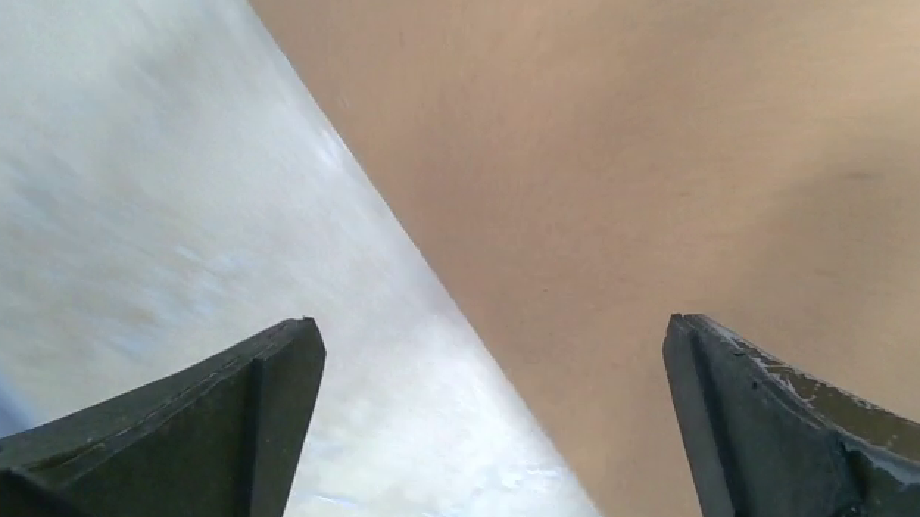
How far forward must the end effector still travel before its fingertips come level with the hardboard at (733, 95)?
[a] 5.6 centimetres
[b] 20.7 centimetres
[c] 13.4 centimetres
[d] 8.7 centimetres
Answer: c
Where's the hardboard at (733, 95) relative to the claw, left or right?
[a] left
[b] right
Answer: b
